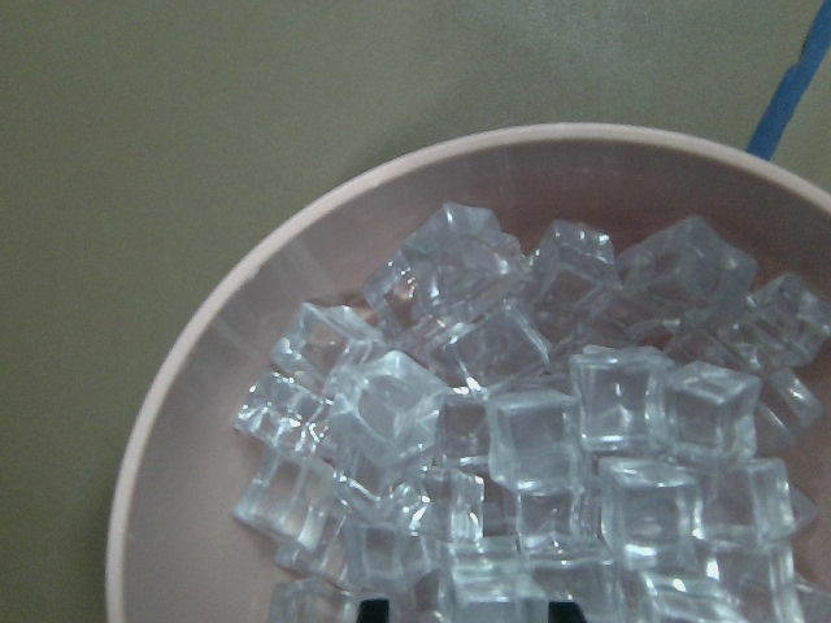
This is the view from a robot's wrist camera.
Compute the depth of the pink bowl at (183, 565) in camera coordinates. Around 15.4 centimeters.
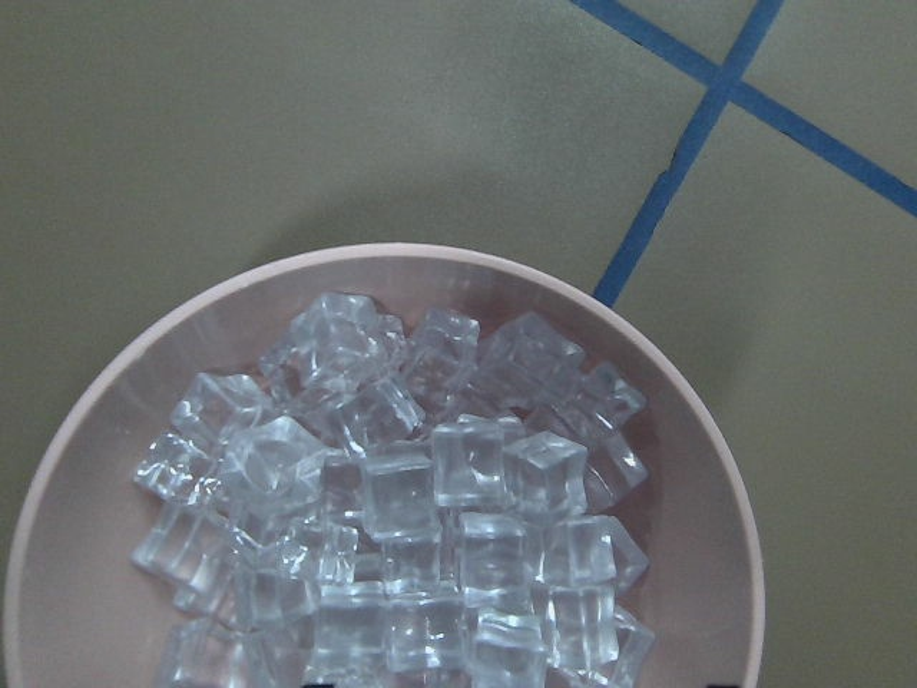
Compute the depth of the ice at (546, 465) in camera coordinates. Around 20.6 centimeters.
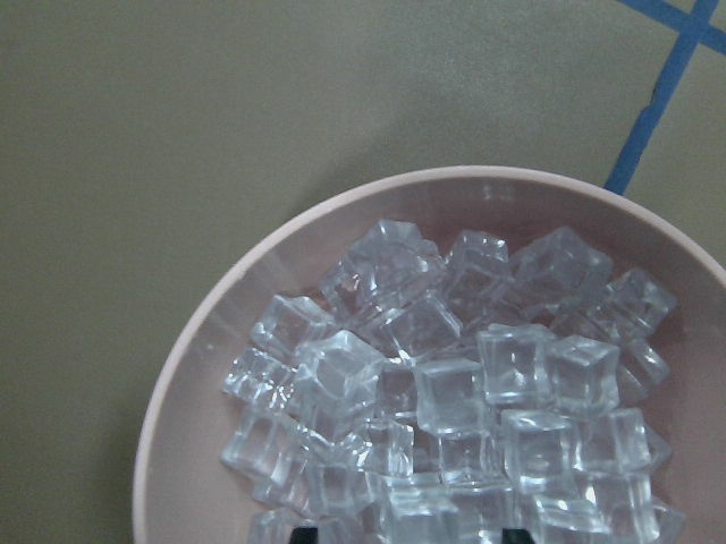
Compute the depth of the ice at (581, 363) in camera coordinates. Around 18.2 centimeters.
